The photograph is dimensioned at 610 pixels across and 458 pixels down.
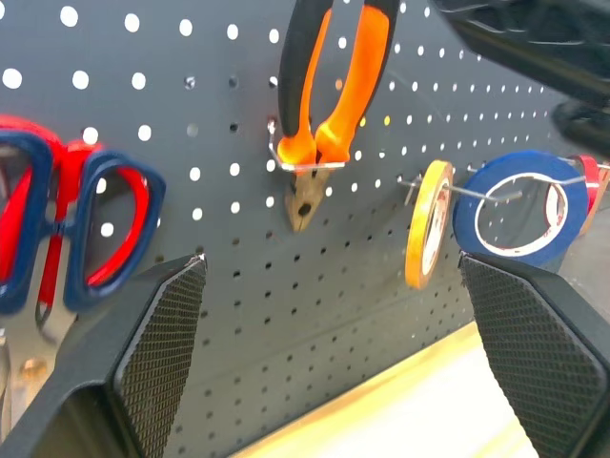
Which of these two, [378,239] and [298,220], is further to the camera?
[378,239]

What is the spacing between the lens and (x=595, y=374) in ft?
0.197

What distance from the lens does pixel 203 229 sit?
8.84 inches

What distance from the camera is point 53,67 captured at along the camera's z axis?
0.156 m

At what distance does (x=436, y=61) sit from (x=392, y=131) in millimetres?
61

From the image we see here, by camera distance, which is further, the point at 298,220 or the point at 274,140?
the point at 298,220

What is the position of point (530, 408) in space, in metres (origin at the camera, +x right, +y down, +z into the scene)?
(0.045, 0.035, 0.075)

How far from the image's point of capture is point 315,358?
34.6cm

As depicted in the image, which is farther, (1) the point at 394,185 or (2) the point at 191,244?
(1) the point at 394,185

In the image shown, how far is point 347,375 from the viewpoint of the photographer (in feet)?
1.268

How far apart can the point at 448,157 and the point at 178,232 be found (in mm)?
234

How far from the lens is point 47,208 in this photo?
158 mm

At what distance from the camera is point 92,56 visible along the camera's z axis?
162 millimetres

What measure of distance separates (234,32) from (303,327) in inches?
8.91

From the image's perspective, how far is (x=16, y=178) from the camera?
0.490ft

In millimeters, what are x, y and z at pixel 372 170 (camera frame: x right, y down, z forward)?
(50, -47, 281)

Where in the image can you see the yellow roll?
[428, 223]
